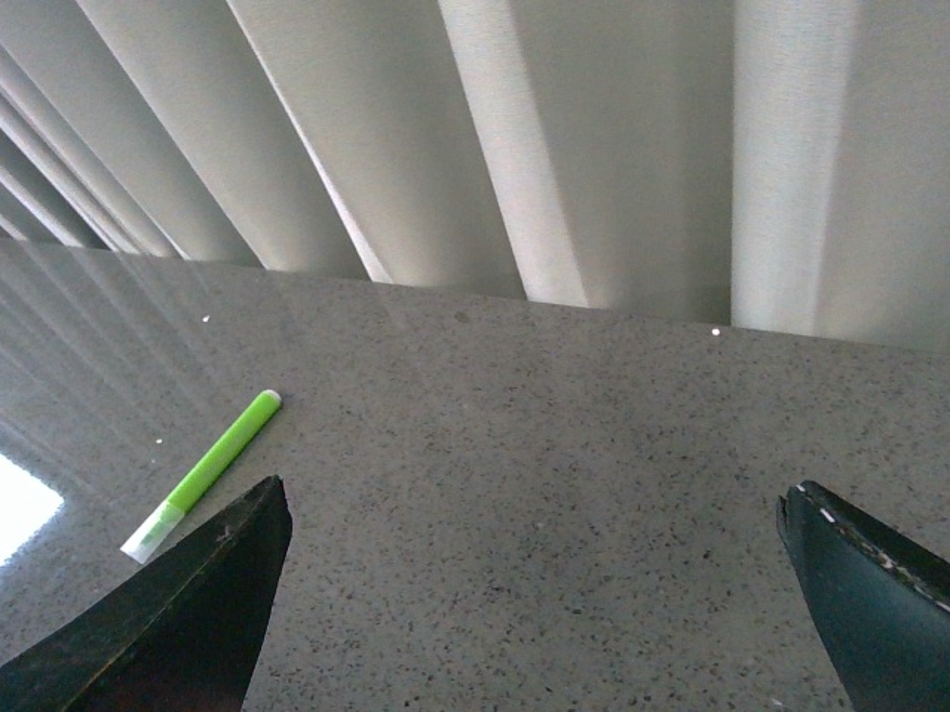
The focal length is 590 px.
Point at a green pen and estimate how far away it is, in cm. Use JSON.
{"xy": [164, 519], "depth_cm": 36.1}
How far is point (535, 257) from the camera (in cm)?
38.6
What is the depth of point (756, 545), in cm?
25.6
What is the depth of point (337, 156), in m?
0.391
